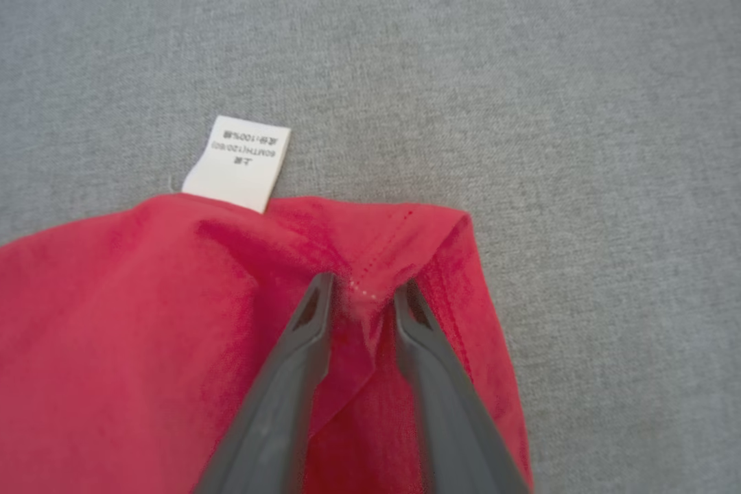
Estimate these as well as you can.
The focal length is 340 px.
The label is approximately 1.1 inches in width.
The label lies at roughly 4.3 inches from the camera.
